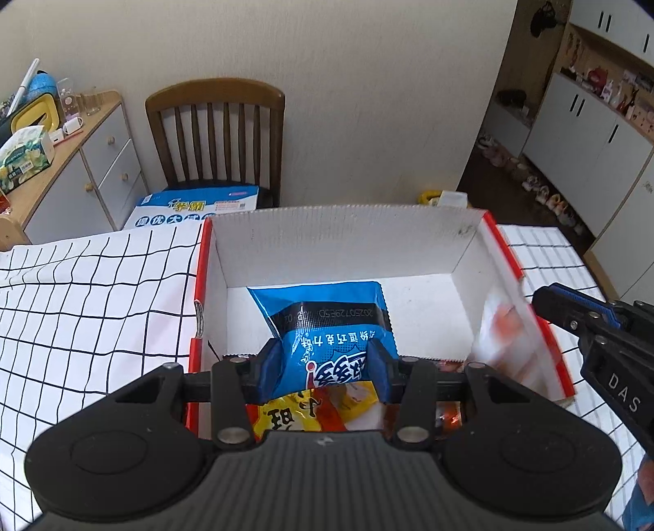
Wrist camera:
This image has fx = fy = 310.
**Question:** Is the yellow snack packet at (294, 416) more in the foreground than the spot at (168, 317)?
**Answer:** Yep

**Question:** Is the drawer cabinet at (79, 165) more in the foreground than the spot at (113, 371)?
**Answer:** Nope

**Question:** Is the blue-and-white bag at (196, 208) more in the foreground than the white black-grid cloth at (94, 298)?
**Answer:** Nope

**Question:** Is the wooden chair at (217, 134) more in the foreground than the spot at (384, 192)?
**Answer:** Yep

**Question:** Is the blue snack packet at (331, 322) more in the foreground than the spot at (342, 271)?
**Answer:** Yep

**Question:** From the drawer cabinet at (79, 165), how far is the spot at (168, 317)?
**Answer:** 21.9 in

